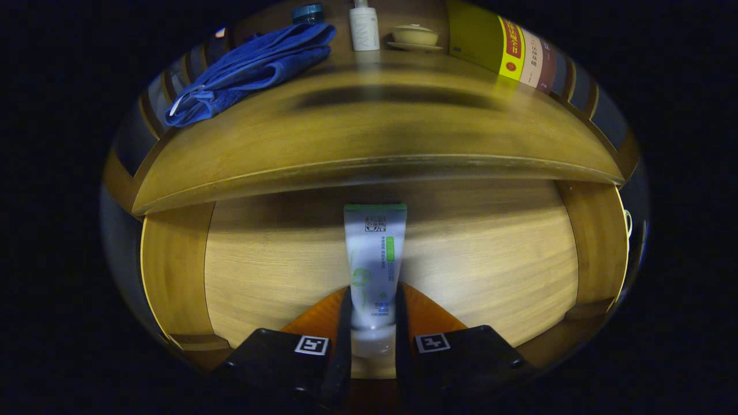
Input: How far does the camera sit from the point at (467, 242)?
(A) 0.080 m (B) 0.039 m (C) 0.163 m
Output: (C)
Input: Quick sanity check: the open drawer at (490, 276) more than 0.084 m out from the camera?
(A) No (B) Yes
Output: (B)
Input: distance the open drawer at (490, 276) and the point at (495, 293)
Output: 0.024 m
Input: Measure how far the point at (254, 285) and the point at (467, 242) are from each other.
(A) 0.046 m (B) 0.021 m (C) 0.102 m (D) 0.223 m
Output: (D)
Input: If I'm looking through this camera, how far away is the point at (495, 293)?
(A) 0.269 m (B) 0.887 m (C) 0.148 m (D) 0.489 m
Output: (C)
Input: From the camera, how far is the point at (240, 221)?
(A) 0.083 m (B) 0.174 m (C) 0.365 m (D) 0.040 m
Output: (B)
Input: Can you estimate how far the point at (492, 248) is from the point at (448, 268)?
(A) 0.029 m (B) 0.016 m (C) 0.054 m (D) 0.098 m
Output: (C)
